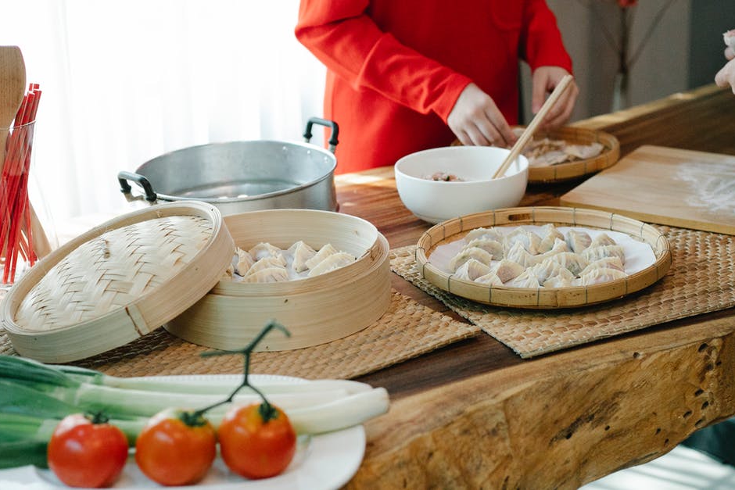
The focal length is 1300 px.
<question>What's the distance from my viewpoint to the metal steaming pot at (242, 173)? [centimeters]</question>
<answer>Depth: 167.7 centimeters.</answer>
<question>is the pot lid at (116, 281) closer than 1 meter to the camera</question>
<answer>no</answer>
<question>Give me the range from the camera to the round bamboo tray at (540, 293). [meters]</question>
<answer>The camera is 1.340 meters from the round bamboo tray at (540, 293).</answer>
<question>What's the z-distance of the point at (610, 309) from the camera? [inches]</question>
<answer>About 53.9 inches.</answer>
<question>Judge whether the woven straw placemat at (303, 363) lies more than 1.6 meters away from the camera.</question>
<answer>no</answer>
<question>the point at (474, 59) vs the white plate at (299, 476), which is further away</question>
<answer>I'd go with the point at (474, 59).</answer>
